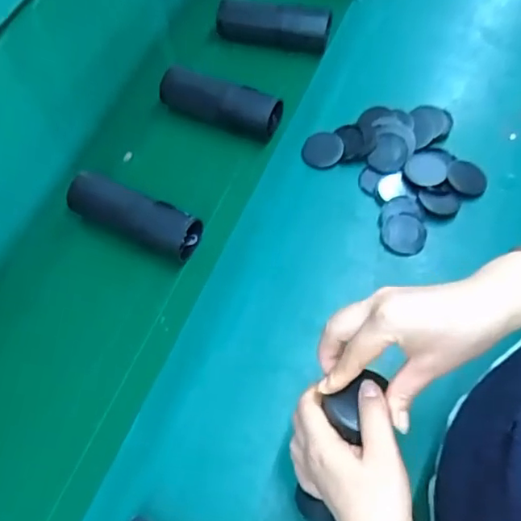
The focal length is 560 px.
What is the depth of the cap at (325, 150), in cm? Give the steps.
Edge pixels: (301, 150), (344, 150)
Actual span: about 5.5 cm
Span in the image = 344 - 301 = 43 px
Depth = focal length * actual span / span in the image = 560 * 5.5 / 43 = 71.6 cm
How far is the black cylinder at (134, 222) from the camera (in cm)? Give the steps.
Edge pixels: (69, 185), (197, 246)
Actual span: about 16.6 cm
Span in the image = sqrt((197 - 69)^2 + (246 - 185)^2) = 142 px
Depth = focal length * actual span / span in the image = 560 * 16.6 / 142 = 65.5 cm
